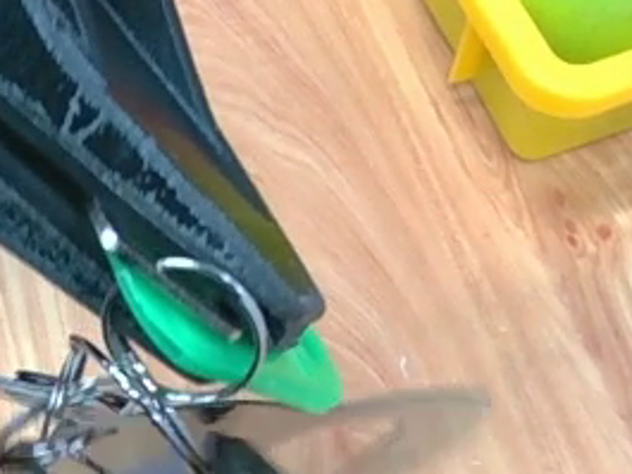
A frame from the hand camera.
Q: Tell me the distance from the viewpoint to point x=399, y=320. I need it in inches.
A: 13.9 inches
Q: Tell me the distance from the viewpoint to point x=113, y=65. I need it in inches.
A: 4.3 inches
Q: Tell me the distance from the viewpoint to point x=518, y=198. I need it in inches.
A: 14.9 inches
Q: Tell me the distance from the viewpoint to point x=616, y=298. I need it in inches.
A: 14.2 inches
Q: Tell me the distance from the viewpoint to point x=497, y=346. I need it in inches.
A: 13.8 inches
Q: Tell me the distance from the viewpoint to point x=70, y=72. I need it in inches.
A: 3.8 inches
